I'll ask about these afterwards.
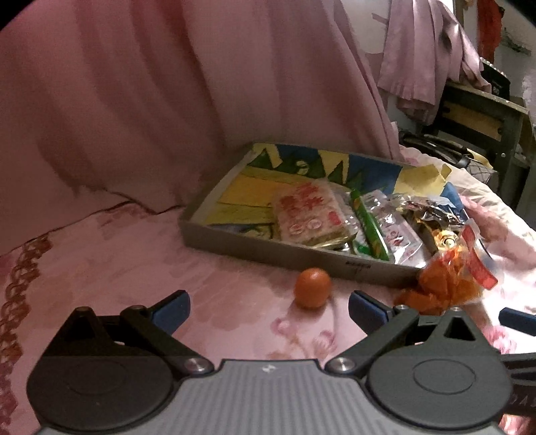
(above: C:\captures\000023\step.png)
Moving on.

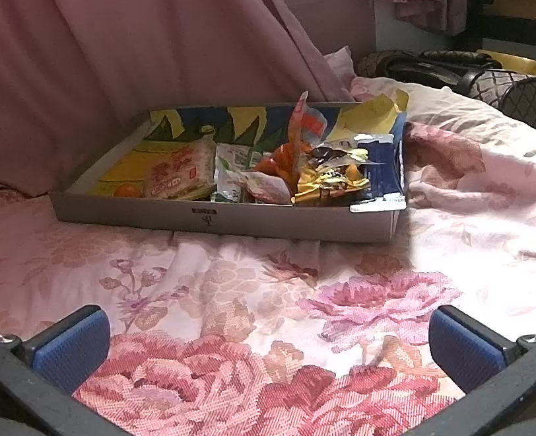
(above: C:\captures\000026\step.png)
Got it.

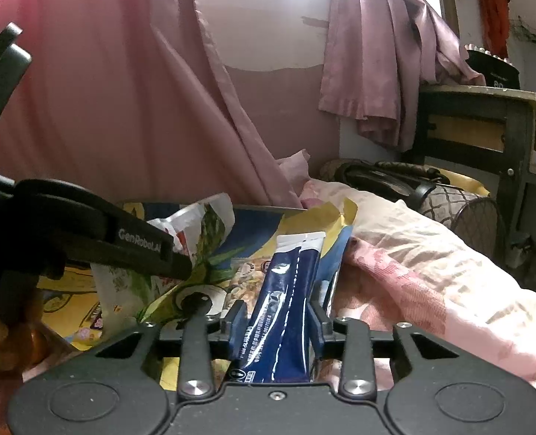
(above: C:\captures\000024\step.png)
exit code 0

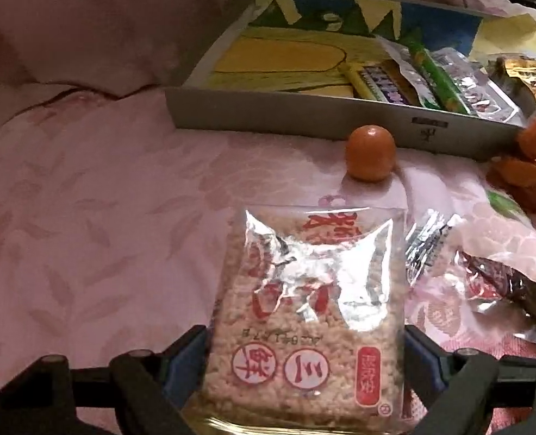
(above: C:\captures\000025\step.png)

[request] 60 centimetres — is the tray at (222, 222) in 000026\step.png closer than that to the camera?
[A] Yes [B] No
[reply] [A]
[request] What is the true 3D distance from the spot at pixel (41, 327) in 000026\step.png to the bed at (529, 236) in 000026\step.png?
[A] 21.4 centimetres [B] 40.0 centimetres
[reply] [B]
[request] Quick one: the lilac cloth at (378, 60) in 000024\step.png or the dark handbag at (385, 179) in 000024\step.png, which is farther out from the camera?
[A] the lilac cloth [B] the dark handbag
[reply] [A]
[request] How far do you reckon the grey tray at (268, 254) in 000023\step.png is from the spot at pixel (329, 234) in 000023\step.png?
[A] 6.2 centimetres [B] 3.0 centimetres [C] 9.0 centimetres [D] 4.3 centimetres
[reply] [A]
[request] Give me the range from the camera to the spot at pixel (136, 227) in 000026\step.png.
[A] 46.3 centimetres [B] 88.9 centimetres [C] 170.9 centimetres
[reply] [A]
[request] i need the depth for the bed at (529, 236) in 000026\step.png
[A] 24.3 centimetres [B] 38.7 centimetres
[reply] [B]
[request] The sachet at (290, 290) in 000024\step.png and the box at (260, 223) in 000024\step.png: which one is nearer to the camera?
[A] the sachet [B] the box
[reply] [A]
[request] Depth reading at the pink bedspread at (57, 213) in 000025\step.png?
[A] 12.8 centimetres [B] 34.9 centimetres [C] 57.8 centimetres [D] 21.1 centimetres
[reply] [D]
